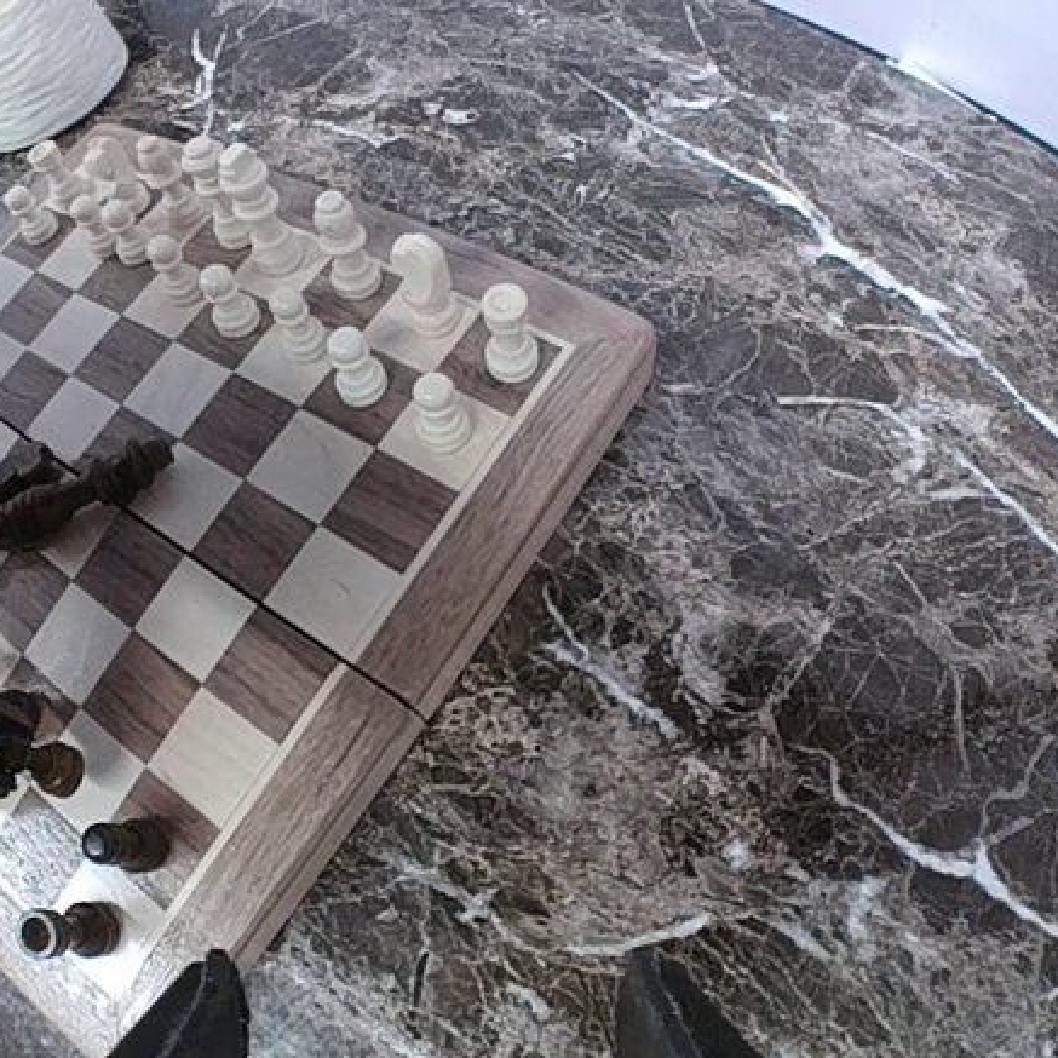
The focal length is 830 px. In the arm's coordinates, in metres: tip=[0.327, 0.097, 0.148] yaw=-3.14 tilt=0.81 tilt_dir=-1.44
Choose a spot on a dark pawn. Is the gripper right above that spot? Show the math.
Dark pawn: pixel (136, 846)
Spot straight below the gripper: (496, 932)
Error right in the picture: about -0.094 m
Error up in the picture: about 0.022 m
Picture right, in the arm's axes = (cos(yaw), sin(yaw)) = (cos(-3.14), sin(-3.14)) = (-1.000, -0.002)
Picture up, in the arm's axes = (-sin(yaw), cos(yaw)) = (0.002, -1.000)
Move = error right * picture right + error up * picture up = -0.094 * (-1.000, -0.002) + 0.022 * (0.002, -1.000) = (0.094, -0.022) m
Target = tip + move = (0.327, 0.097) + (0.094, -0.022) = (0.421, 0.075) m
Length of the move = sqrt(0.094^2 + (-0.022)^2) = 0.097 m
Lined up (within 0.02 m)? 0.097 >= 0.02, so no
